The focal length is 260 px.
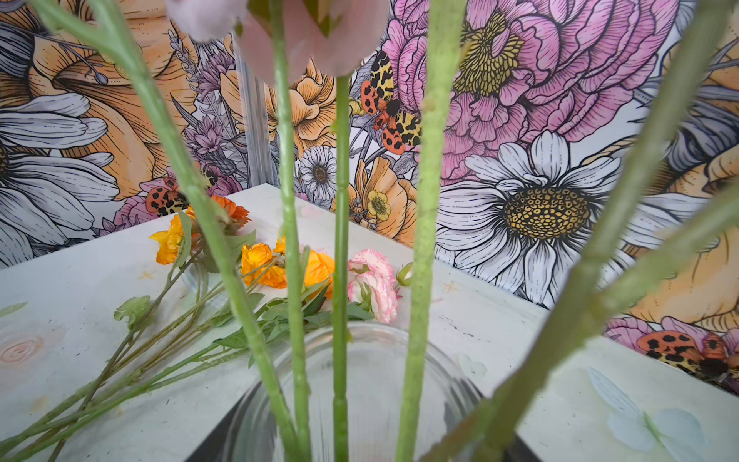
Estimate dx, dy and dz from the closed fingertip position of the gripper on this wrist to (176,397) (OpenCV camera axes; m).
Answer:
(-0.183, 0.091, 0.161)

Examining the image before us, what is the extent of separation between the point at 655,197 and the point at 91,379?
25.89 inches

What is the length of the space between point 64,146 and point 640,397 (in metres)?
0.865

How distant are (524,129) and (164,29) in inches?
24.18

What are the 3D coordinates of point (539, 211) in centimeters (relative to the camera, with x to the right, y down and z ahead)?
(26.5, -4.7, 38.7)

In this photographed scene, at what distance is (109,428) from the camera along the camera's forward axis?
23.0 centimetres

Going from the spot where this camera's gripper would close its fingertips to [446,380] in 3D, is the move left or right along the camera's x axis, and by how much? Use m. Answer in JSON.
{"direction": "right", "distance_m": 0.023}

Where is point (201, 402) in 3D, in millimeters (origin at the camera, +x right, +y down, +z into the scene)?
(-158, 145, 254)

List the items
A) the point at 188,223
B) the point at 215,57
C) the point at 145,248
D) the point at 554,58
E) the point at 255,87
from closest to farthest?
the point at 554,58 < the point at 188,223 < the point at 145,248 < the point at 215,57 < the point at 255,87

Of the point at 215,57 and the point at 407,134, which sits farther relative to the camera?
the point at 215,57

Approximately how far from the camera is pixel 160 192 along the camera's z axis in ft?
1.767

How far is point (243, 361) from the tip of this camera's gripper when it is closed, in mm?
248

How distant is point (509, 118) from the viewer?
0.366 metres

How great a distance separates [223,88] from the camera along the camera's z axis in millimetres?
565

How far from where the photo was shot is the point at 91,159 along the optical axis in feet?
1.434

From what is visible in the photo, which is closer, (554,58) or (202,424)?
(202,424)

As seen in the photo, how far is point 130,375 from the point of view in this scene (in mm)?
256

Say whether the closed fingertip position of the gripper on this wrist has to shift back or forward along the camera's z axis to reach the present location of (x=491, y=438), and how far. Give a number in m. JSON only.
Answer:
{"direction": "back", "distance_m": 0.030}

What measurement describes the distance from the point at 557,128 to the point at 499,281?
0.240 m

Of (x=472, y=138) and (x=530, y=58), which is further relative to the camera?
(x=472, y=138)

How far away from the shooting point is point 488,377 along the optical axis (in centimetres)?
30.6

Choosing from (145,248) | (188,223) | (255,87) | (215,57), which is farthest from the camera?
(255,87)

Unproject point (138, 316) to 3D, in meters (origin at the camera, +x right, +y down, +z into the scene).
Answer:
(-0.266, 0.079, 0.306)

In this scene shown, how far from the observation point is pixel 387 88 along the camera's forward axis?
0.449 meters

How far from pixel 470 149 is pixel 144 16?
0.572 meters

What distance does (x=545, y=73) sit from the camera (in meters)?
0.328

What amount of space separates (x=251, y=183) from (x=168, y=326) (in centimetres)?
48.4
